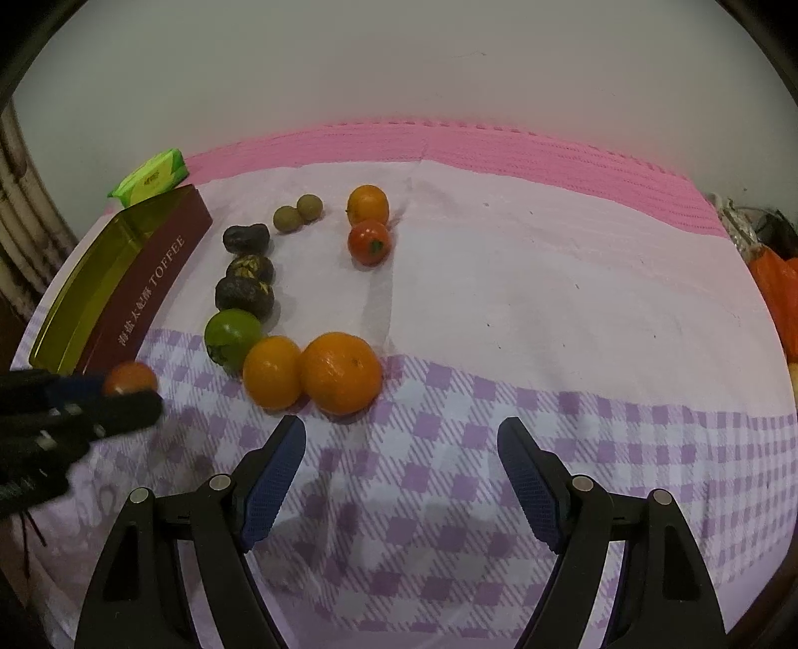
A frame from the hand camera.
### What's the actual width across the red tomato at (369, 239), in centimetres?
The red tomato at (369, 239): about 3.1cm.

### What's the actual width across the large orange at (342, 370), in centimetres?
The large orange at (342, 370): about 3.8cm.

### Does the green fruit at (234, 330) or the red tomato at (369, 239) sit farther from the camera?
The red tomato is deeper.

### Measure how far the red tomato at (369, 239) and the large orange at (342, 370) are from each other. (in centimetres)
Just about 10.0cm.

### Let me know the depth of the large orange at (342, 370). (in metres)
It's roughly 0.140m from the lens.

